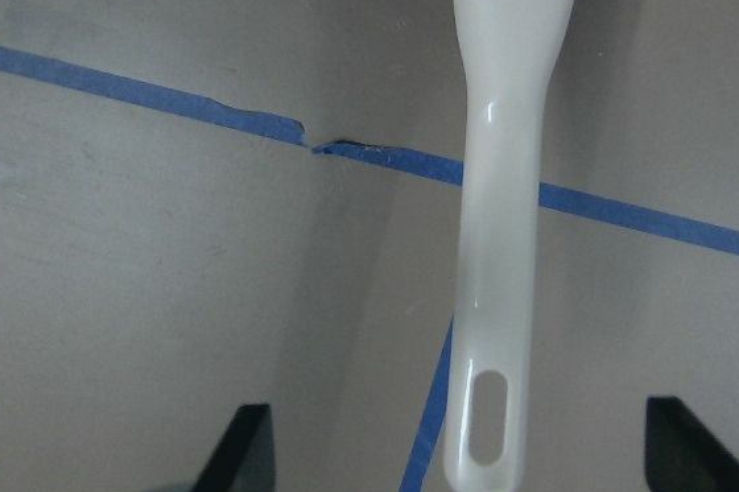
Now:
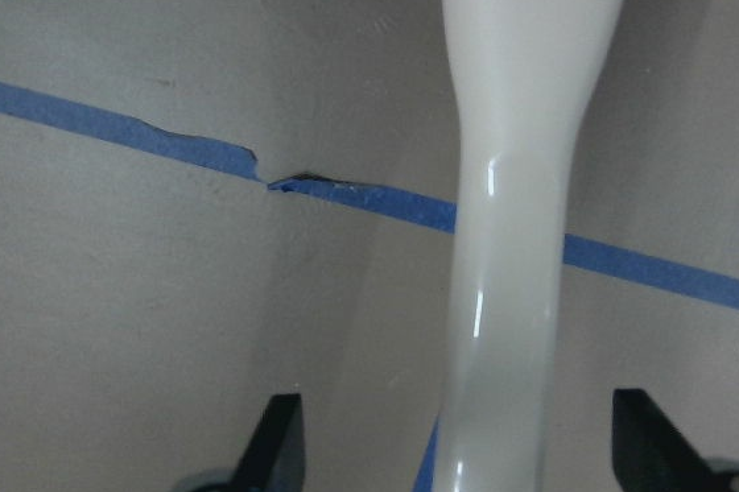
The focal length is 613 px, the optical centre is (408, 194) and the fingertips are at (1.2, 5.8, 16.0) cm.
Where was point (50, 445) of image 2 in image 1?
[121, 378]
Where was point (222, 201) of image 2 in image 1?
[275, 163]
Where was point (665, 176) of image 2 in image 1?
[617, 135]
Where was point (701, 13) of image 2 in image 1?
[637, 11]
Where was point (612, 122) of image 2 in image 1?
[576, 94]
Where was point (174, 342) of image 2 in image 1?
[231, 282]
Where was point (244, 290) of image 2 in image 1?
[291, 236]
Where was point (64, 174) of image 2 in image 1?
[149, 145]
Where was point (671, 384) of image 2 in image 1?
[630, 305]
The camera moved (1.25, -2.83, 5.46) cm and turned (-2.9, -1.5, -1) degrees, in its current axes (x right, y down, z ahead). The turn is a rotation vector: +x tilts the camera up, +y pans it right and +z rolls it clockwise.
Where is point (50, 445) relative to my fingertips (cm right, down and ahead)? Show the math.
In image 1: (121, 378)
Lens distortion: small
With the camera's turn undone = (121, 378) rotated by (2.9, 1.5, 1) degrees = (141, 338)
Parallax in y = 338 - 445 = -107 px
Pixels from centre = 338 - 194 = 144 px
Depth = (focal length × move down - pixels from centre × move ahead) / parallax = (613 × (-2.83) - 144 × 5.46) / (-107) = (-1734.79 - 786.24) / (-107) = -2521.03 / (-107) = 23.6 cm
Right of the camera = (x - centre x) × depth / focal length = (50 - 408) × 23.6 / 613 = -13.8 cm
Down from the camera = (y - centre y) × depth / focal length = (445 - 194) × 23.6 / 613 = 9.7 cm
From the fingertips = (right, down, depth) - fingertips = (-13.8, 9.7, 23.6) - (1.2, 5.8, 16.0) = (-15.0, 3.9, 7.6) cm
Between the fingers? no
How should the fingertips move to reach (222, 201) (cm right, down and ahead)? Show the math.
In image 1: (275, 163)
Lens distortion: small
With the camera's turn undone = (275, 163) rotated by (2.9, 1.5, 1) degrees = (292, 130)
Parallax in y = 130 - 201 = -71 px
Pixels from centre = 130 - 194 = -64 px
Depth = (focal length × move down - pixels from centre × move ahead) / parallax = (613 × (-2.83) - (-64) × 5.46) / (-71) = (-1734.79 - (-349.44)) / (-71) = -1385.35 / (-71) = 19.5 cm
Right of the camera = (x - centre x) × depth / focal length = (222 - 408) × 19.5 / 613 = -5.9 cm
Down from the camera = (y - centre y) × depth / focal length = (201 - 194) × 19.5 / 613 = 0.2 cm
From the fingertips = (right, down, depth) - fingertips = (-5.9, 0.2, 19.5) - (1.2, 5.8, 16.0) = (-7.1, -5.6, 3.5) cm
Between the fingers? no
